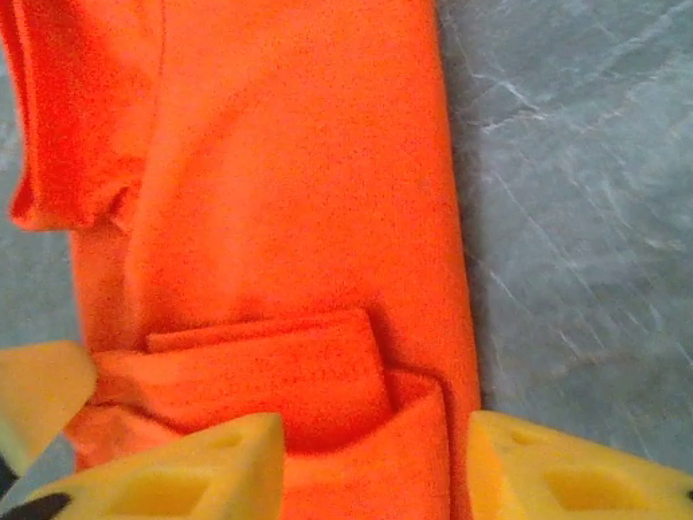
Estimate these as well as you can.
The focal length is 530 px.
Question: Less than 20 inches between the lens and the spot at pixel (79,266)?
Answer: yes

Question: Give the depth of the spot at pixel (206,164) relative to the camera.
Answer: 6.8 inches

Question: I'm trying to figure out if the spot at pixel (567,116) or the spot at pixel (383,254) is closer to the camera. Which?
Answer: the spot at pixel (567,116)

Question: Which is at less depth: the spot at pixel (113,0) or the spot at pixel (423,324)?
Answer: the spot at pixel (423,324)

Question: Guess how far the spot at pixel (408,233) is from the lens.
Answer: 5.5 inches

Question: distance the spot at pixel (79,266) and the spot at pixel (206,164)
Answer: 3.5 inches

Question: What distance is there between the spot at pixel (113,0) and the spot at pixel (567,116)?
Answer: 6.7 inches

